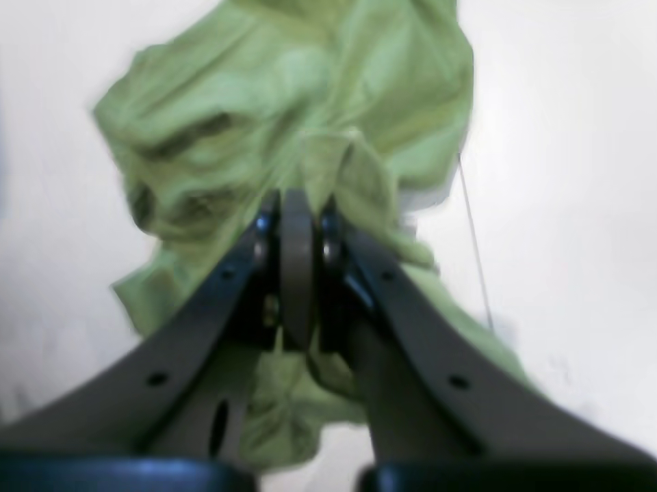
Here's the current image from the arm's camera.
How much more distant from the viewpoint is point (x=17, y=209) than point (x=506, y=134)?
1. 55 mm
2. 130 mm
3. 84 mm
4. 200 mm
Answer: 2. 130 mm
Tell me how far into the scene point (x=465, y=270) sits, measured from the camera.
1. 257 mm
2. 455 mm
3. 145 mm
4. 806 mm
Answer: 1. 257 mm
Looking at this photo, what's the depth of point (x=428, y=165)?
1. 425 mm
2. 241 mm
Answer: 2. 241 mm
Does point (x=61, y=215) appear closer to the camera than point (x=572, y=157) in this picture?
1. Yes
2. No
Answer: 2. No
How far off is point (x=580, y=272) from whoever took this picture?
1. 148 mm
2. 239 mm
Answer: 2. 239 mm
Point (x=428, y=165) to point (x=465, y=270), how far?
1. 148 mm
2. 578 mm
3. 292 mm
4. 75 mm
Answer: 4. 75 mm
